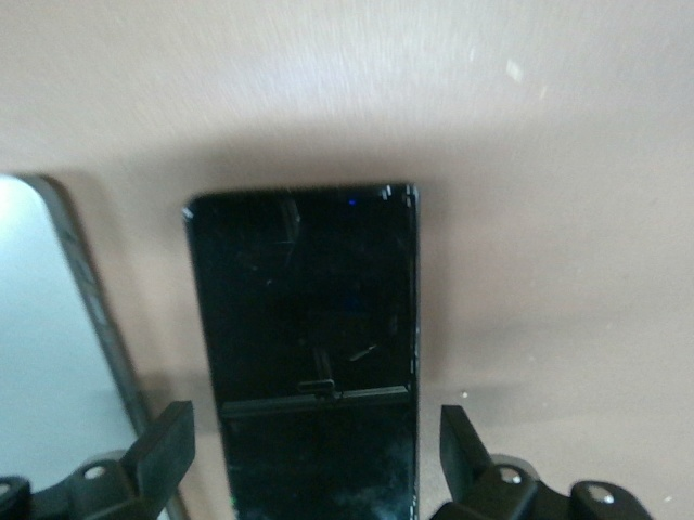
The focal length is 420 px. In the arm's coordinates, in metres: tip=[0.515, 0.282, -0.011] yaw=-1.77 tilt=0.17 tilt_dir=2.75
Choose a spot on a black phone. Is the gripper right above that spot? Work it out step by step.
Black phone: at (305, 337)
Spot straight below the gripper: (322, 414)
Error right in the image ≈ -0.002 m
Error up in the image ≈ 0.042 m
Image right, in the arm's axes = (cos(yaw), sin(yaw)) = (cos(-1.77), sin(-1.77)) = (-0.198, -0.980)
Image up, in the arm's axes = (-sin(yaw), cos(yaw)) = (0.980, -0.198)
Move = error right × image right + error up × image up = -0.002 × (-0.198, -0.980) + 0.042 × (0.980, -0.198) = (0.042, -0.006) m
Target = tip + move = (0.515, 0.282) + (0.042, -0.006) = (0.557, 0.276) m
Distance to move = √(0.042² + (-0.006)²) = 0.042 m
Lined up (within 0.02 m)? 0.042 ≥ 0.02, so no
